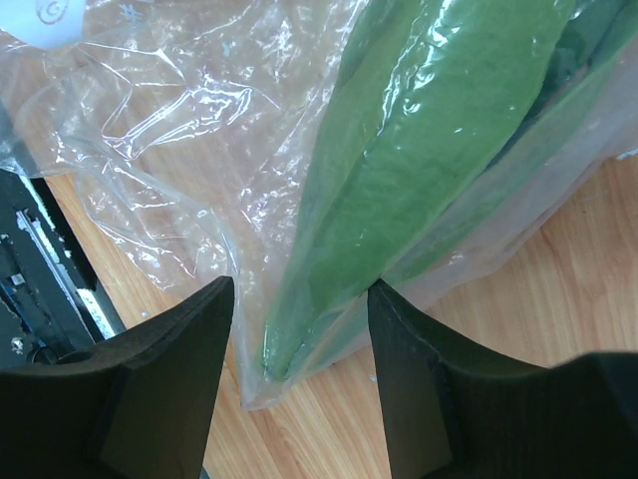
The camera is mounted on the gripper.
Question: Please tell me the depth of the point at (375, 228) as seen from the camera. A rough figure will do. Say it as you would aloud.
Answer: twelve centimetres

Question: How far is the point at (375, 228) away from the point at (451, 428)? A rough figure will do. Say it as you would aloud.
Answer: seven centimetres

Question: So which is further, the point at (284, 76) or the point at (451, 428)?
Answer: the point at (284, 76)

Question: Does the point at (404, 102) lie beyond 18 centimetres of the camera? Answer yes or no.
Answer: no

Question: What distance is the point at (215, 116) from the camera at? A rough figure will do. Say it as you would aloud.
Answer: nineteen centimetres

Question: Which is farther out, the point at (251, 346) or the point at (445, 164)?
Answer: the point at (251, 346)

